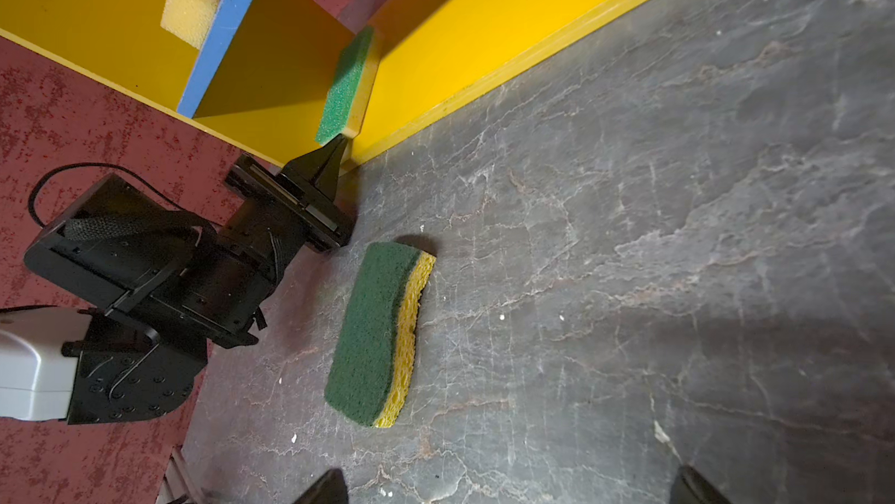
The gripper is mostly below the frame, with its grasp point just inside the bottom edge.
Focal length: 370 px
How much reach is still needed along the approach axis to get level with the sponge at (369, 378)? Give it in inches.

About 5 inches

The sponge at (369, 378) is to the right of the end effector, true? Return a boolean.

False

